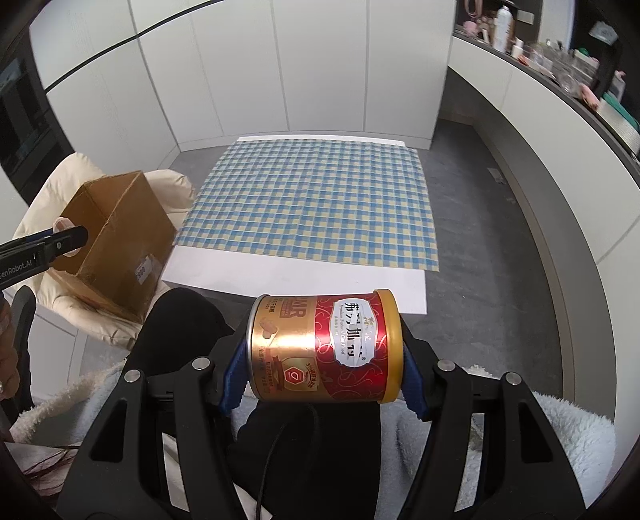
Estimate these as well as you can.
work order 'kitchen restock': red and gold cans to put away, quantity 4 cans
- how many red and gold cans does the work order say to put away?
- the work order says to put away 4 cans.
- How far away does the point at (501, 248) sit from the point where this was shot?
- About 97.2 cm.
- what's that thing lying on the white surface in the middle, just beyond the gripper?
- a blue and yellow checkered cloth
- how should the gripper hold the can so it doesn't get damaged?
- grip it firmly enough that it won't slip, but don't squeeze so hard that it dents.
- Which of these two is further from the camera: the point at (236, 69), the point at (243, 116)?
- The point at (243, 116).
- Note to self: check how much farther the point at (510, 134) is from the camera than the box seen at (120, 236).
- About 77.4 cm.
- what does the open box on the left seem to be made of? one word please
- cardboard
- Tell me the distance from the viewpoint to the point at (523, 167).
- About 106.7 cm.
